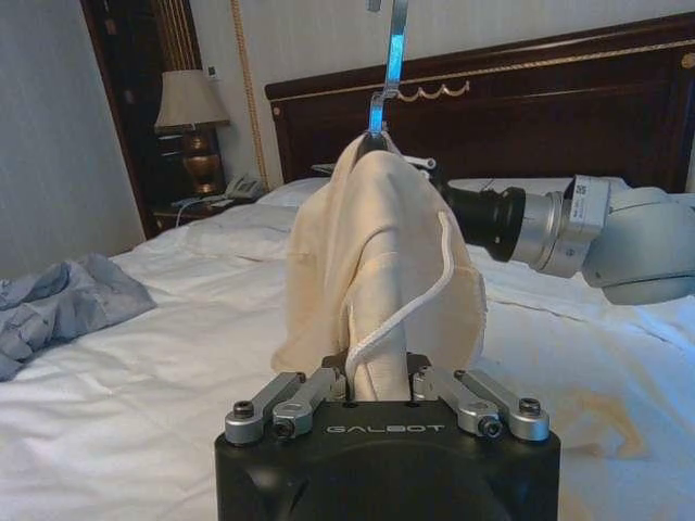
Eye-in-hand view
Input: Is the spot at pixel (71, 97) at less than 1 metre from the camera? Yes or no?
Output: No
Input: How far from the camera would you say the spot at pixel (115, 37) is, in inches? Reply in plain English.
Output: In camera coordinates, the spot at pixel (115, 37) has a depth of 124.6 inches.
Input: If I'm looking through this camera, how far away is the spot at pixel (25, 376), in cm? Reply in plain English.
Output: Looking through the camera, the spot at pixel (25, 376) is about 81.5 centimetres away.
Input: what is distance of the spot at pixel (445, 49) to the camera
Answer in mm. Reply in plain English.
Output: Seen from the camera, the spot at pixel (445, 49) lies at a depth of 1847 millimetres.
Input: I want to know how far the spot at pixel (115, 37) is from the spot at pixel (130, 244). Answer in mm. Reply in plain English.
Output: A string stretched from the spot at pixel (115, 37) to the spot at pixel (130, 244) would measure 1583 millimetres.
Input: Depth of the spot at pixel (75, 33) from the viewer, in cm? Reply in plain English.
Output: The z-distance from the camera to the spot at pixel (75, 33) is 307.2 centimetres.
